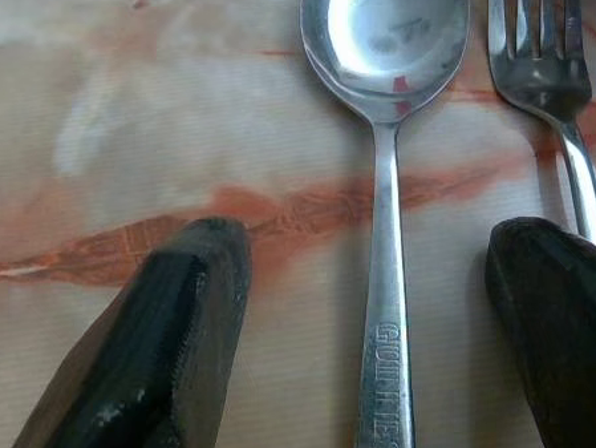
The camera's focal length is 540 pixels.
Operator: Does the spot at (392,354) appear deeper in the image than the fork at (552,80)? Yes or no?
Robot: no
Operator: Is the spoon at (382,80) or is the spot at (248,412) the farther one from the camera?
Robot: the spoon at (382,80)
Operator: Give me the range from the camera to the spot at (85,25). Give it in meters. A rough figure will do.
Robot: Its depth is about 0.15 meters.
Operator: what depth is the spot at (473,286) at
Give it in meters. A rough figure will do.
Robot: It's about 0.10 meters away.
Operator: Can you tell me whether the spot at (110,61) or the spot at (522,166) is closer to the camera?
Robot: Pretty sure it's the spot at (522,166).
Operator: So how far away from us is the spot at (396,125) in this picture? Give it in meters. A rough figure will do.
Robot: It's roughly 0.12 meters from the lens.
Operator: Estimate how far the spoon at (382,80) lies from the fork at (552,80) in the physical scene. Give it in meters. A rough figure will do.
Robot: About 0.04 meters.
